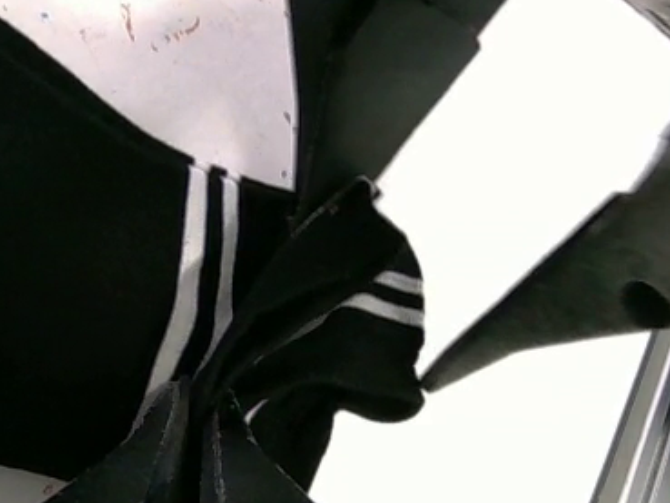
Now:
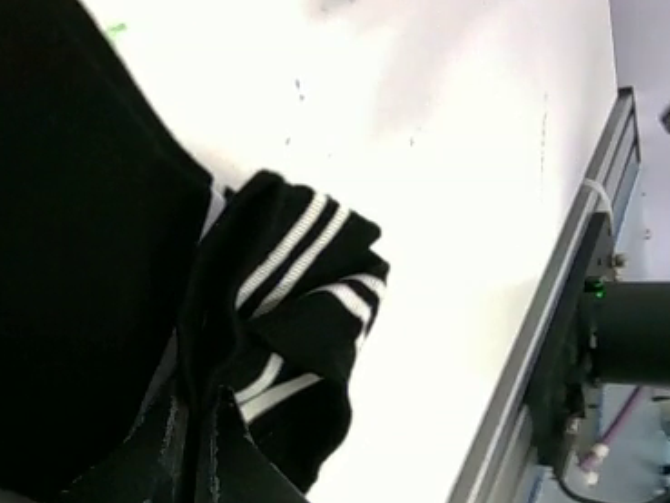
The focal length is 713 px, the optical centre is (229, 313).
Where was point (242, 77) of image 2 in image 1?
[218, 126]
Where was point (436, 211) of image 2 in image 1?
[500, 214]
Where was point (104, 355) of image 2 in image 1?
[91, 412]
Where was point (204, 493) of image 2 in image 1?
on the gripper
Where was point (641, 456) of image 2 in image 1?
out of view
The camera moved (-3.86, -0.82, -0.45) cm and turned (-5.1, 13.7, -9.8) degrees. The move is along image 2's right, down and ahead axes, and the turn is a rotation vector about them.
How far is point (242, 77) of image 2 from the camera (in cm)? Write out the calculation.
Match in image 1: (218, 126)
Lens distortion: small
Without the rotation = (218, 126) rotated by (5.1, -13.7, 9.8) degrees = (82, 36)
Disparity in x = 82 - 242 = -160 px
Pixels from centre = 82 - 229 = -147 px
Depth = (focal length * move right - pixels from centre * move ahead) / disparity = (713 * (-3.86) - (-147) * (-0.45)) / (-160) = (-2752.18 - 66.15) / (-160) = -2818.33 / (-160) = 17.6 cm
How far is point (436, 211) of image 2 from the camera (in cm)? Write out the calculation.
Match in image 1: (500, 214)
Lens distortion: small
Without the rotation = (500, 214) rotated by (5.1, -13.7, 9.8) degrees = (338, 188)
Disparity in x = 338 - 436 = -98 px
Pixels from centre = 338 - 229 = 109 px
Depth = (focal length * move right - pixels from centre * move ahead) / disparity = (713 * (-3.86) - 109 * (-0.45)) / (-98) = (-2752.18 - (-49.05)) / (-98) = -2703.13 / (-98) = 27.6 cm
